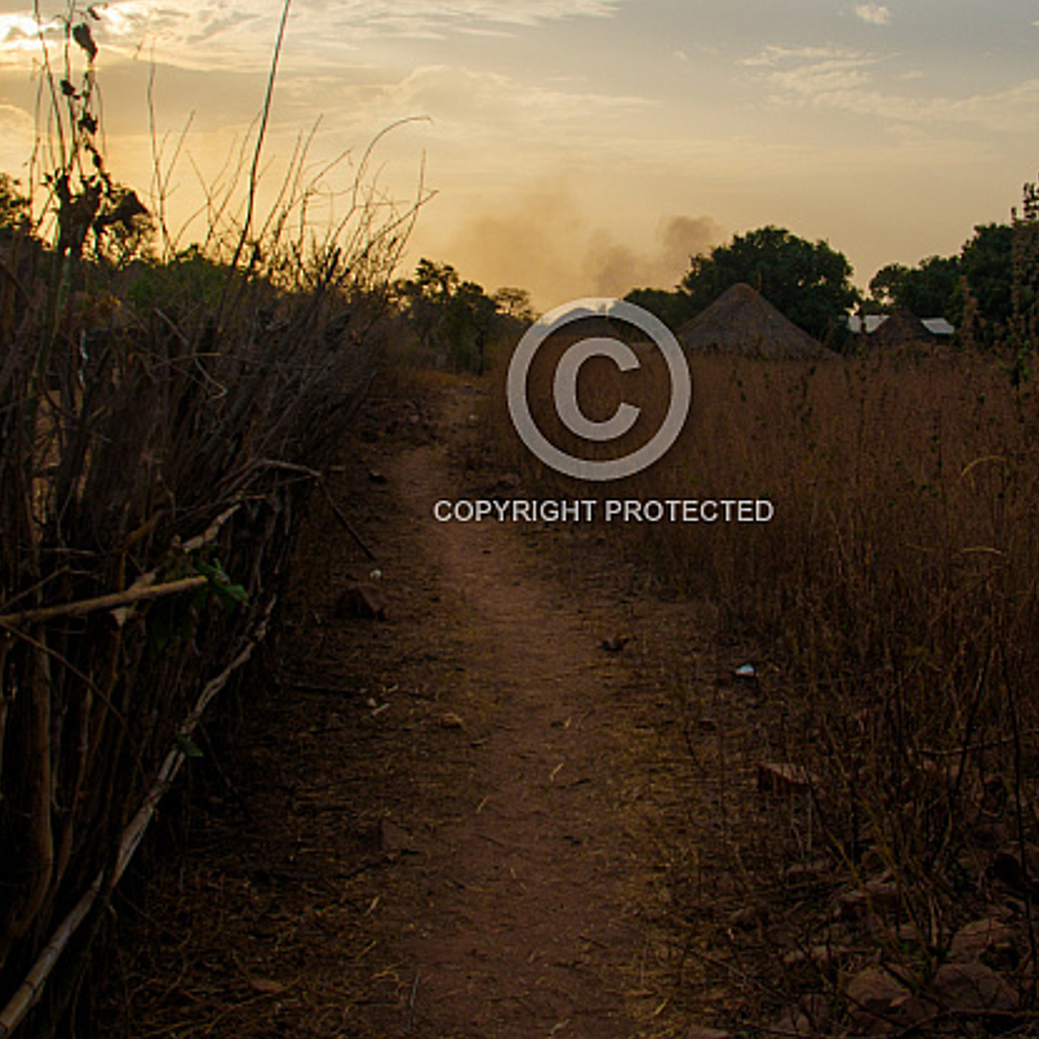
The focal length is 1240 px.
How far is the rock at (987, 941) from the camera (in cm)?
265.8
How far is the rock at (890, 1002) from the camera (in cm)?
251.2
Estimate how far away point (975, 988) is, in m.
2.469
